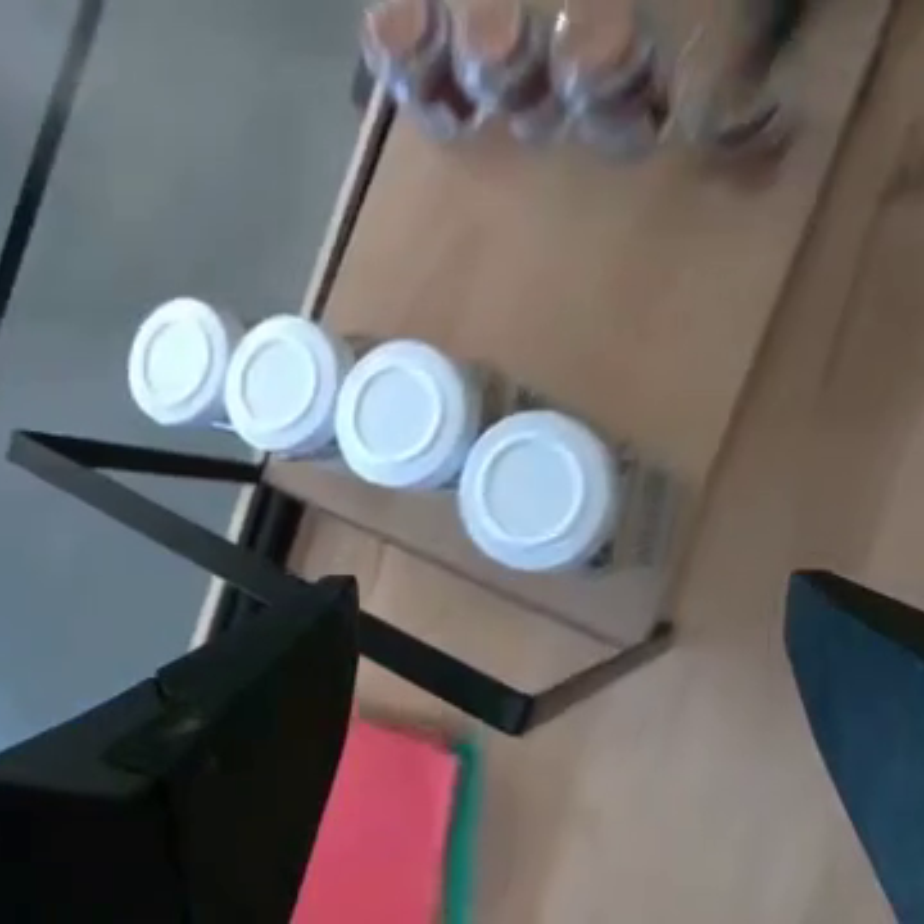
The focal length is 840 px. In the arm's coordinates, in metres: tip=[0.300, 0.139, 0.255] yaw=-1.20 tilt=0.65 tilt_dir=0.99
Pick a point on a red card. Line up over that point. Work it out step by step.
Red card: pixel (393, 822)
Where the gripper would land: (772, 613)
Offset right in the picture ~ -0.170 m
Offset up in the picture ~ -0.094 m
Picture right, in the arm's axes = (cos(yaw), sin(yaw)) = (cos(-1.20), sin(-1.20)) = (0.362, -0.932)
Picture up, in the arm's axes = (-sin(yaw), cos(yaw)) = (0.932, 0.362)
Move = offset right * picture right + offset up * picture up = -0.170 * (0.362, -0.932) + (-0.094) * (0.932, 0.362) = (-0.149, 0.124) m
New position = tip + move = (0.300, 0.139) + (-0.149, 0.124) = (0.151, 0.263) m
Distance to move = sqrt((-0.149)**2 + 0.124**2) = 0.194 m
Lined up already (within 0.02 m)? 0.194 >= 0.02, so no
